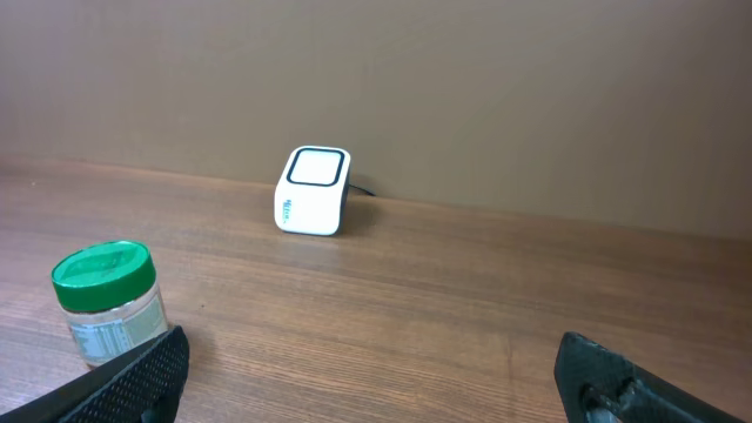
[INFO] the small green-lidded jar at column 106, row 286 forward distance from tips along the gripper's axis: 146 mm
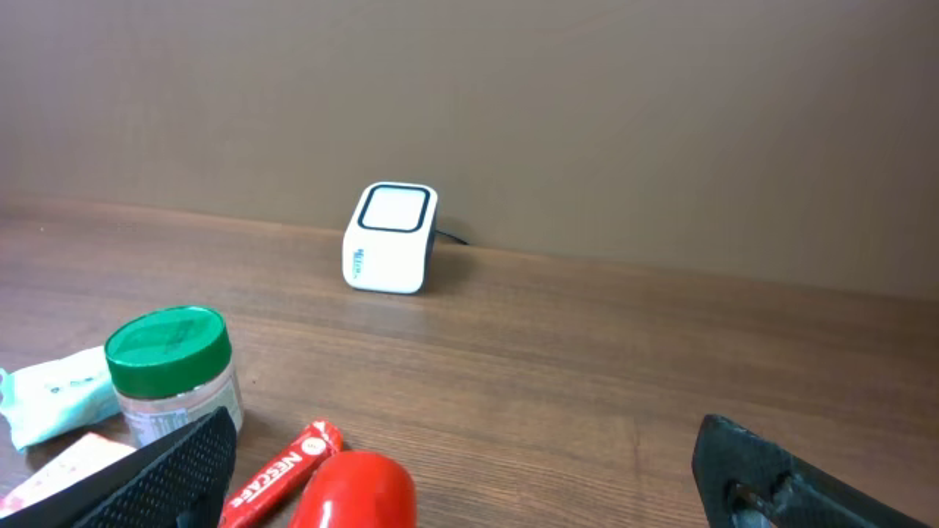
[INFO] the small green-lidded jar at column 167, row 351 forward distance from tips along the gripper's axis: 157 mm
